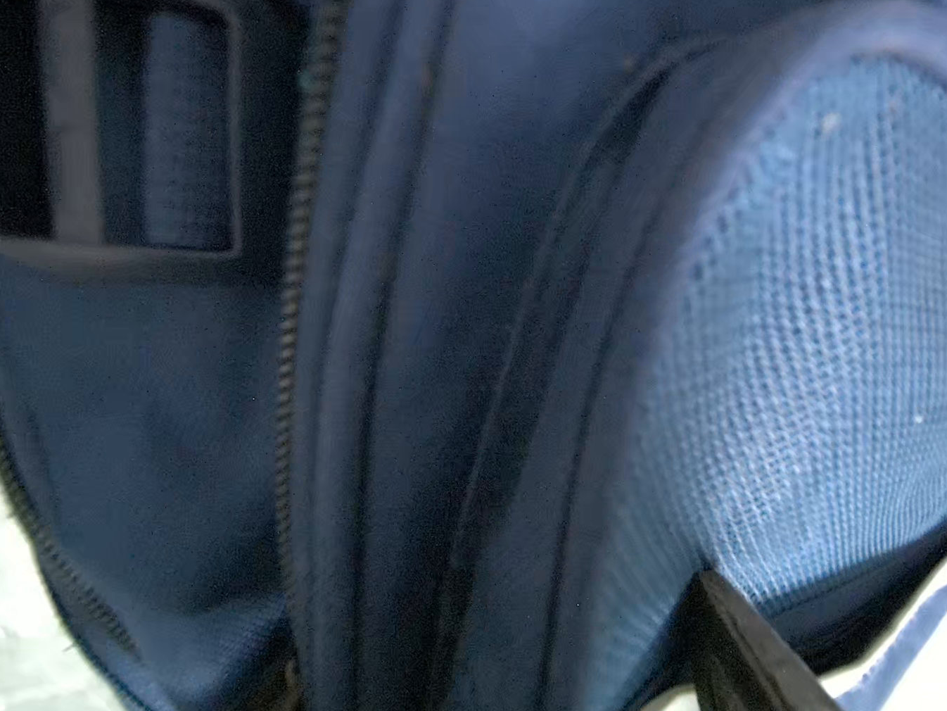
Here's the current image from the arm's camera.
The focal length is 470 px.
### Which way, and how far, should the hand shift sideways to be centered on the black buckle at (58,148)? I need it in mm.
Left: 56 millimetres.

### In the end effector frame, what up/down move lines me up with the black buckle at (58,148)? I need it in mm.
Up: 83 millimetres.

